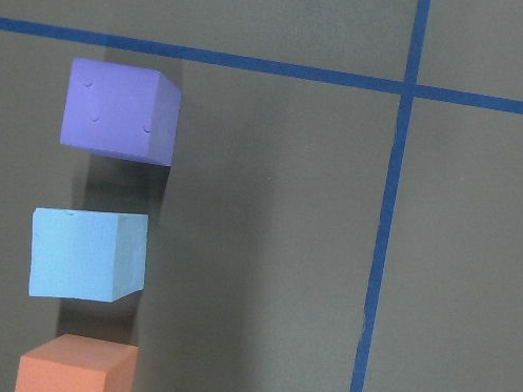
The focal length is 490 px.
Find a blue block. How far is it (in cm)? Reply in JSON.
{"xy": [86, 252], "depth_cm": 31.1}
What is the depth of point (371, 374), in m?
0.39
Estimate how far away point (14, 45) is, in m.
0.39
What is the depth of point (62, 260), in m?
0.31
